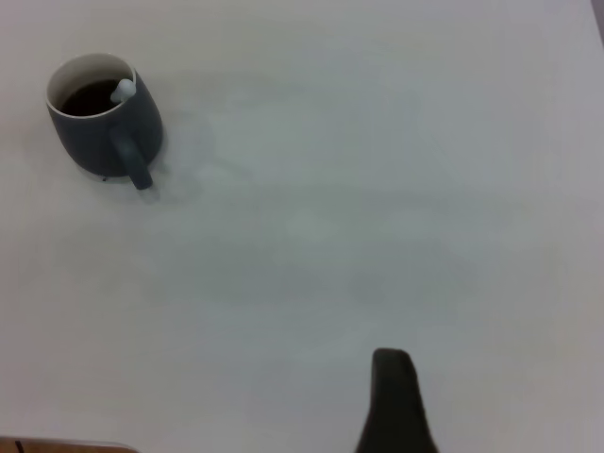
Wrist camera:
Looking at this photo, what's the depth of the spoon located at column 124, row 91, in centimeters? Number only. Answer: 50.5
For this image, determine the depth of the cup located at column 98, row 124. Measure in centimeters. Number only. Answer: 49.9
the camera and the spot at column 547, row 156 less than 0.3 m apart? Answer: no
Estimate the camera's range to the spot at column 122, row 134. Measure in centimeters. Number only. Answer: 51.2
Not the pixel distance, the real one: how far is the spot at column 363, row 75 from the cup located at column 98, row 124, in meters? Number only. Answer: 0.286
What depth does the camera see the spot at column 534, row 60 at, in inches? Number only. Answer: 25.2
